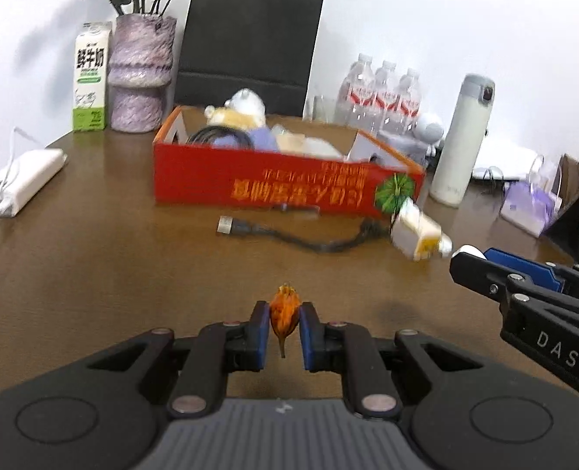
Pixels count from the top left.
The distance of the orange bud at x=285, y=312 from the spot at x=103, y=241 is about 8.4 inches.
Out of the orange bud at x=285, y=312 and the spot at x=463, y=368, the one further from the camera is the orange bud at x=285, y=312.
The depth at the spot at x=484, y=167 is 28.2 inches.
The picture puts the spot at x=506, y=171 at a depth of 28.7 inches.
